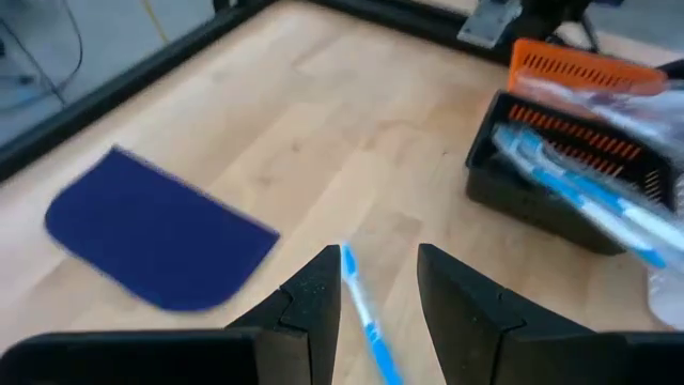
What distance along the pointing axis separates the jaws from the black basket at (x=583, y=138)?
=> 0.220m
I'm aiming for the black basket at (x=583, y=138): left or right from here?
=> Right
